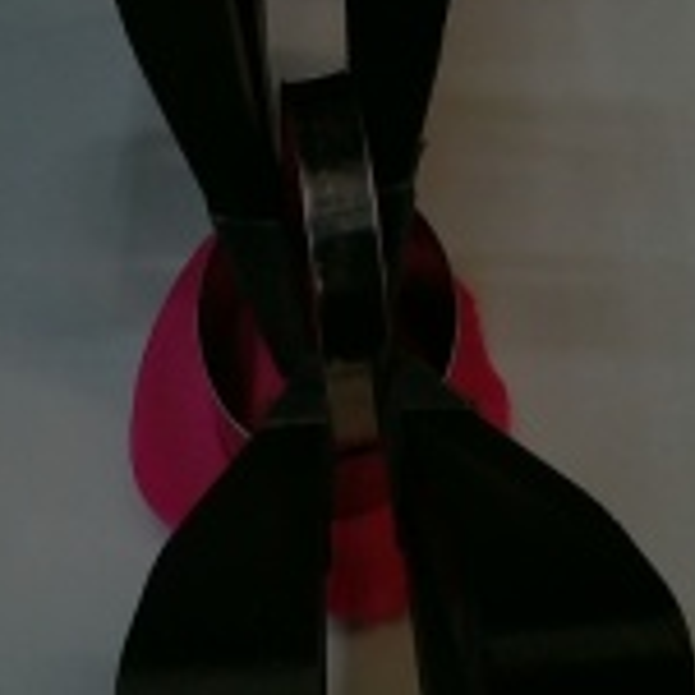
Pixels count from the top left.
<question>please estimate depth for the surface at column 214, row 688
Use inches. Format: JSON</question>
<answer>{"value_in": 2.8}</answer>
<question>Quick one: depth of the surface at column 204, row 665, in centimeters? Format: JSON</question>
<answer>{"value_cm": 7.4}</answer>
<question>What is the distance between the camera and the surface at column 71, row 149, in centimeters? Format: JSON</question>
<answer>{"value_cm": 17.7}</answer>
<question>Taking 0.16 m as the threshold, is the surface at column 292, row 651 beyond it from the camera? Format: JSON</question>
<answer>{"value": false}</answer>
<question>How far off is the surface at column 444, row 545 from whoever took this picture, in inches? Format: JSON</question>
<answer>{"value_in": 3.7}</answer>
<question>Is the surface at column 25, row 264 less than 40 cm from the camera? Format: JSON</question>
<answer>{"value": true}</answer>
